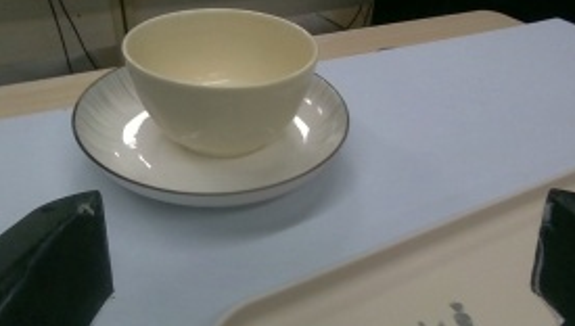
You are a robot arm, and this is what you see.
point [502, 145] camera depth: 0.35 m.
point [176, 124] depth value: 0.27 m.
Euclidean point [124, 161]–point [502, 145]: 0.28 m.
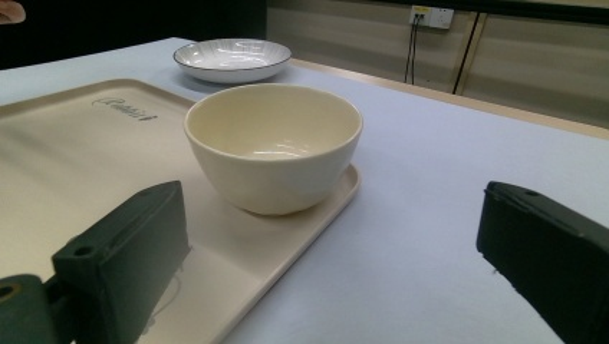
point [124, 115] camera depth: 0.35 m.
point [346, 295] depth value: 0.18 m.
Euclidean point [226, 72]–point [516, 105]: 1.28 m.
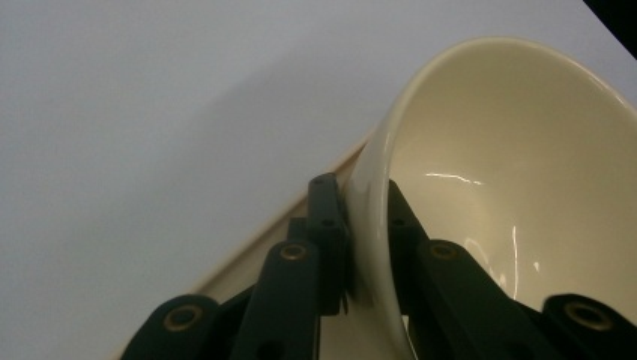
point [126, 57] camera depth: 0.12 m.
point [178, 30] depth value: 0.13 m.
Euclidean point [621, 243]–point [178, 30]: 0.18 m.
